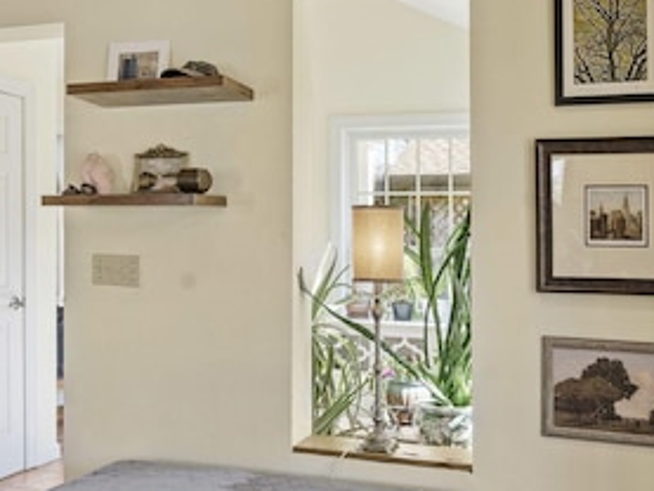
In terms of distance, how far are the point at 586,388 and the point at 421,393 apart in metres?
0.73

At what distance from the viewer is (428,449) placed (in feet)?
8.98

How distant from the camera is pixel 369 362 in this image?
125 inches

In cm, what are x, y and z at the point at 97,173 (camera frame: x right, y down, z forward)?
(-83, -26, 294)

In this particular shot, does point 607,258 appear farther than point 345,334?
No

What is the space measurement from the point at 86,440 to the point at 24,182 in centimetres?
191

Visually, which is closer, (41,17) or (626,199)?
(626,199)

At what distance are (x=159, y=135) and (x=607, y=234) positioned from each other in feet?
5.27

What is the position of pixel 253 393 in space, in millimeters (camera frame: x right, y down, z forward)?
(-254, 516, 2813)

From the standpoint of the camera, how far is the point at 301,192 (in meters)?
2.81

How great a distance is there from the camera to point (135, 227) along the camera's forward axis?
9.78ft

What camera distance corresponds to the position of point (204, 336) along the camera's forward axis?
2887 mm

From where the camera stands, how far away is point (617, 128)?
2.38m

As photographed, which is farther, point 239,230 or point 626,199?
point 239,230

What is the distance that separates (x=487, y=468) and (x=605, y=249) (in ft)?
2.59

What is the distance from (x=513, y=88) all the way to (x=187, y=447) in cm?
168

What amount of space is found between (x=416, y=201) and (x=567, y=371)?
192cm

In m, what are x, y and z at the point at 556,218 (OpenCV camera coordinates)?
(0.70, -0.08, 2.44)

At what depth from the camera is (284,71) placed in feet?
9.07

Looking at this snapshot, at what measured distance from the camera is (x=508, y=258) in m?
2.51

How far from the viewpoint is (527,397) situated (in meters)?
2.50
